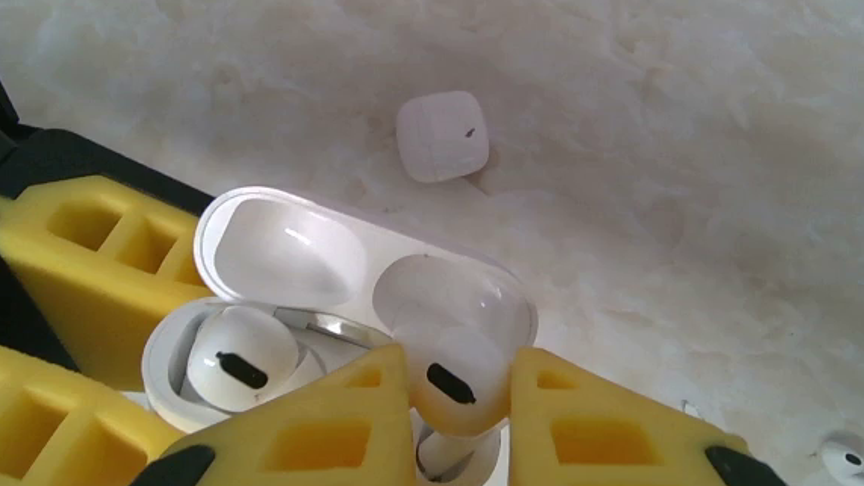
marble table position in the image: <701, 15>
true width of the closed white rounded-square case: 1.8 in
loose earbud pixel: <860, 467>
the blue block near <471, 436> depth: no blue block in this image
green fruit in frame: no
